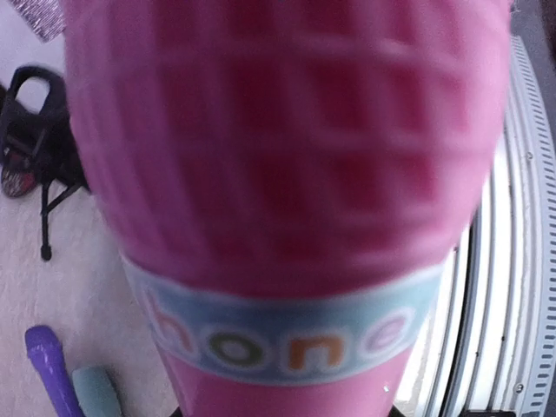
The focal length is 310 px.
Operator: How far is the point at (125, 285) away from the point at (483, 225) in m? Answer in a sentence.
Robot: The direct distance between the point at (125, 285) and the point at (483, 225) works out to 0.400 metres.
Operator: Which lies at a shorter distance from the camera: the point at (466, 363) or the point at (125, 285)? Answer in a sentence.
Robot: Between the point at (125, 285) and the point at (466, 363), the nearer to the camera turns out to be the point at (466, 363).
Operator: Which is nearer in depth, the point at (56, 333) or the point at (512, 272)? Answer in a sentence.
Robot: Of the point at (56, 333) and the point at (512, 272), nearest the camera position is the point at (512, 272).
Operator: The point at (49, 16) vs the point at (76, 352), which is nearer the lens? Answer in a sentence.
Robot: Comparing the point at (49, 16) with the point at (76, 352), the nearer to the camera is the point at (49, 16).
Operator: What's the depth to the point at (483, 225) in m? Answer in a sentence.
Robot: The depth of the point at (483, 225) is 0.279 metres.
